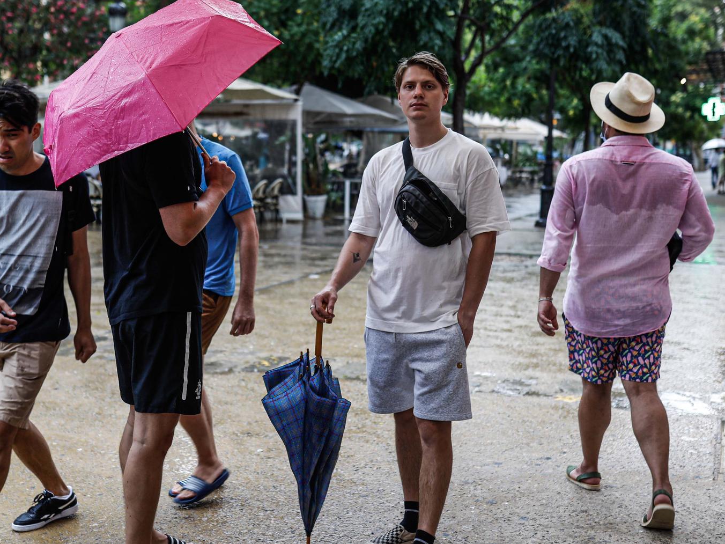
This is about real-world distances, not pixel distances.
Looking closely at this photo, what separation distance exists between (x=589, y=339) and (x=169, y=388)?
76.8 inches

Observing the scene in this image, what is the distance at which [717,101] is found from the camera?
2335cm

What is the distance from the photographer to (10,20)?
60.6ft

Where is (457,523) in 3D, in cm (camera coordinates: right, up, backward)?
(40, -108, -394)

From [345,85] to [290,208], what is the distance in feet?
16.8

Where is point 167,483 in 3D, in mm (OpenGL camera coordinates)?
(-942, -1018, -4339)

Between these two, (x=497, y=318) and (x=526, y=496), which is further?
(x=497, y=318)

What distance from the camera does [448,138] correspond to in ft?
11.4

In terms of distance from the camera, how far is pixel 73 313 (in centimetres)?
836

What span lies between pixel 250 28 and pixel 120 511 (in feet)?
7.13

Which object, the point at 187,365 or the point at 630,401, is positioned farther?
the point at 630,401

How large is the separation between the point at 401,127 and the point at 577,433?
55.8 ft

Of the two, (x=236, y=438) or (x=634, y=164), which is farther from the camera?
(x=236, y=438)

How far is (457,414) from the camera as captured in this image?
332 centimetres

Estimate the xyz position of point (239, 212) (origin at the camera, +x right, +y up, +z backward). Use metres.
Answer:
(-0.52, 0.25, -3.85)

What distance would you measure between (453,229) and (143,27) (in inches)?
51.3

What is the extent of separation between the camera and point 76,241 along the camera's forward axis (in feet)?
11.6

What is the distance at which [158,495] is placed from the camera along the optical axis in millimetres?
3184

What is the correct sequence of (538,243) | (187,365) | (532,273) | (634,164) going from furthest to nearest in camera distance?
(538,243), (532,273), (634,164), (187,365)

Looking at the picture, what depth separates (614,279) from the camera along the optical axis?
3992mm

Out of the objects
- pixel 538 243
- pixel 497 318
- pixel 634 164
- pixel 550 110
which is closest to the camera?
pixel 634 164

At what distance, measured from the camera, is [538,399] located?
5885 millimetres

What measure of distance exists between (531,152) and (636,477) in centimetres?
5009
